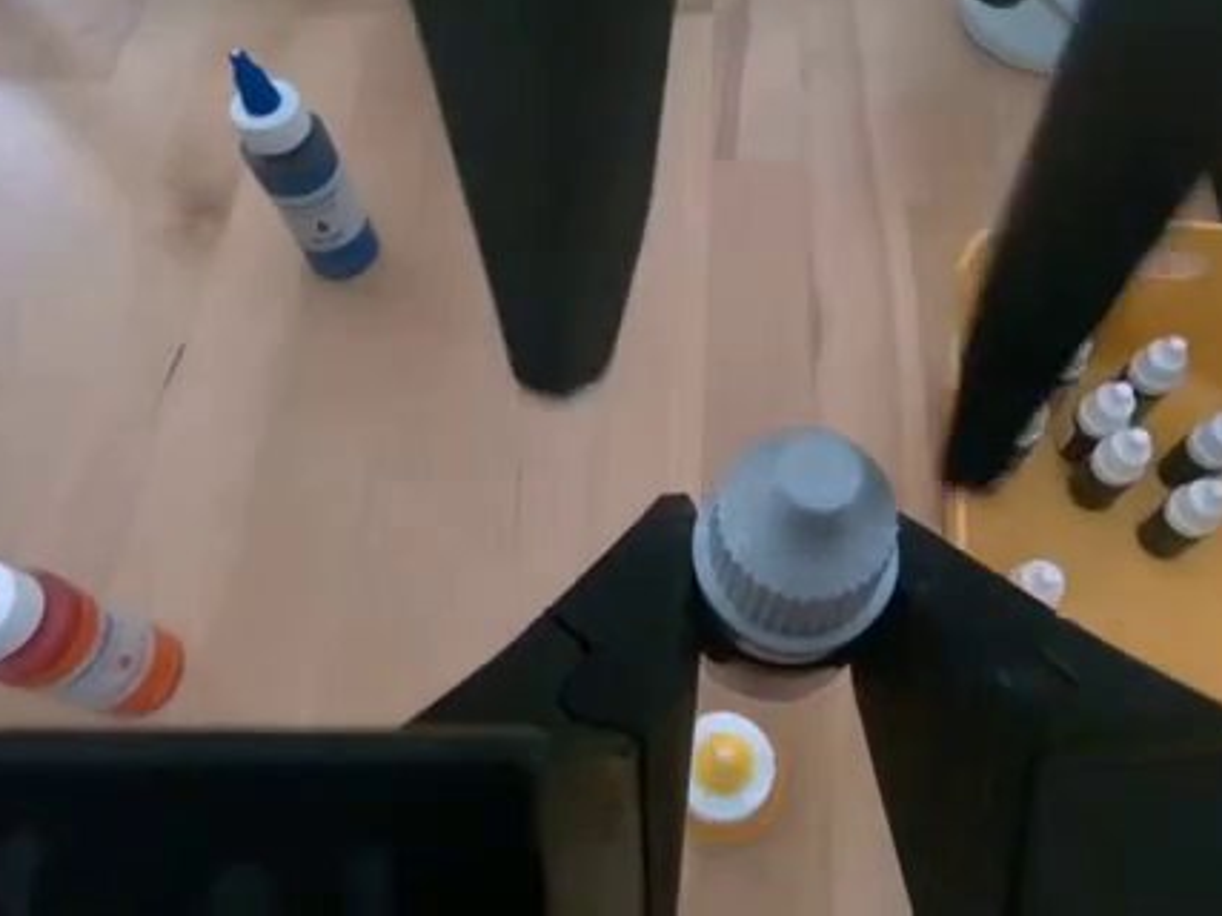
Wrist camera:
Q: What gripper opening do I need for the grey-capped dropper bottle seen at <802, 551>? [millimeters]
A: Best guess: 19 millimeters.
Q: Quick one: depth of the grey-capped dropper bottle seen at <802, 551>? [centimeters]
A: 7.2 centimeters, roughly.
